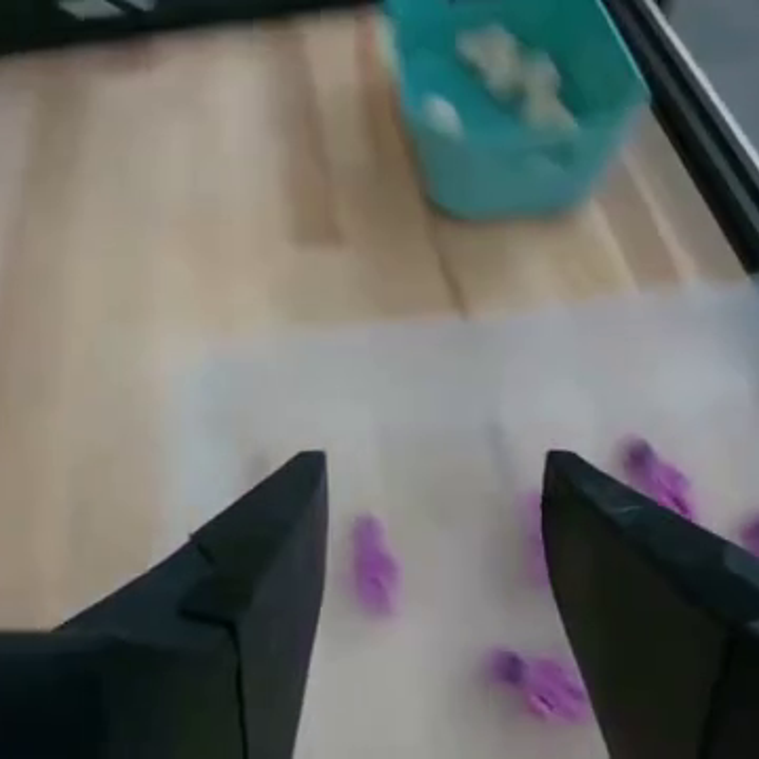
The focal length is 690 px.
1. Shift the hand to face the purple Halloween decoration at pixel (376, 566): how much over and up or down? No need to be exact.
1 inch to the left / 4 inches down.
2. What's the approach-axis offset to the purple Halloween decoration at pixel (376, 566) from the fingertips? No need to be exact.
Roughly 4 inches.
